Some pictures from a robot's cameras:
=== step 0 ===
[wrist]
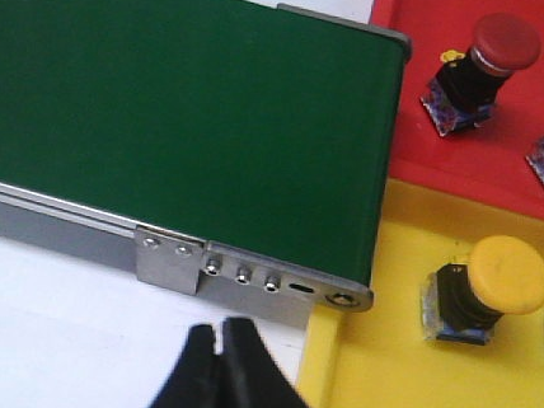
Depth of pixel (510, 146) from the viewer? 42.5 centimeters
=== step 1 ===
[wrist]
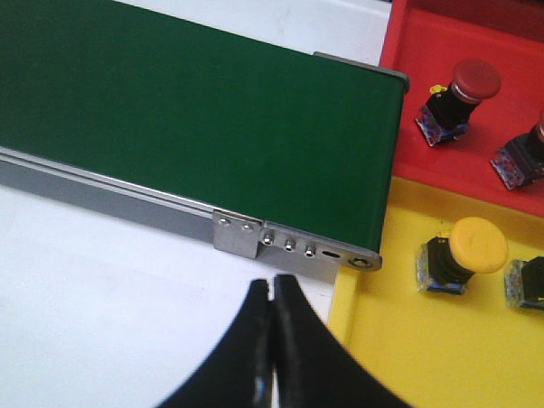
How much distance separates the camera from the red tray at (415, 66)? 44.6 centimeters
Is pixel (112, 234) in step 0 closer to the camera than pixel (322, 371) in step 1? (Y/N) N
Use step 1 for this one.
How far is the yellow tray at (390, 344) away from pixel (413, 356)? 1.8 centimeters
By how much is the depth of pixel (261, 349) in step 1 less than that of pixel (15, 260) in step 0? 25.5 centimeters
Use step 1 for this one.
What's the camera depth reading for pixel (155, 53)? 33.6 centimeters
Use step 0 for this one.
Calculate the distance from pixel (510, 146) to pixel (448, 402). 17.6 centimeters
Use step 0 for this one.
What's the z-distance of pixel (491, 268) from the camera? 29.8 centimeters
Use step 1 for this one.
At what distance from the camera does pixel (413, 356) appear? 32.4 centimeters
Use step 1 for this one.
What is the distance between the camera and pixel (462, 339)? 33.2 centimeters
